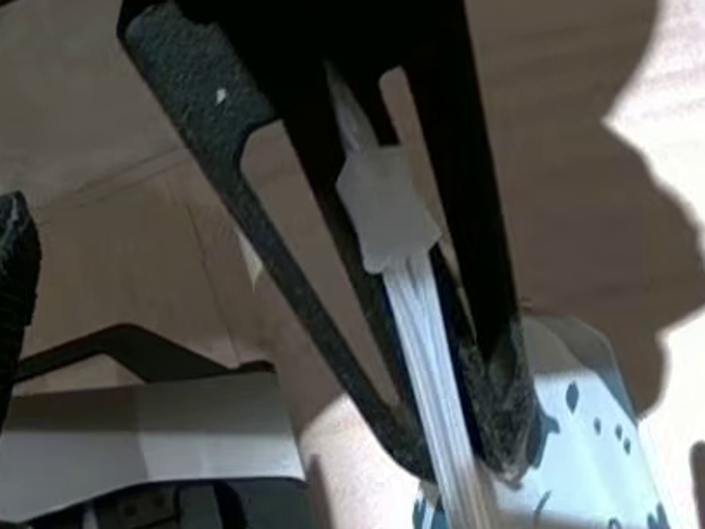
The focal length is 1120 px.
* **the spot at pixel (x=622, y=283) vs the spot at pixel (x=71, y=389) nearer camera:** the spot at pixel (x=622, y=283)
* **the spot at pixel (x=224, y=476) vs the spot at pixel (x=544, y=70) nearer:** the spot at pixel (x=544, y=70)
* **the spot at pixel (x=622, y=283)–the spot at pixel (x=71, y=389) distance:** 73 cm
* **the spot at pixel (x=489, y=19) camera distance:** 30 cm
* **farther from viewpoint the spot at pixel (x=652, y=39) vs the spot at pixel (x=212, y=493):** the spot at pixel (x=212, y=493)
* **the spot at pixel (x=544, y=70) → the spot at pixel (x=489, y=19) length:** 2 cm
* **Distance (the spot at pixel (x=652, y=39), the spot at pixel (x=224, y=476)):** 63 cm
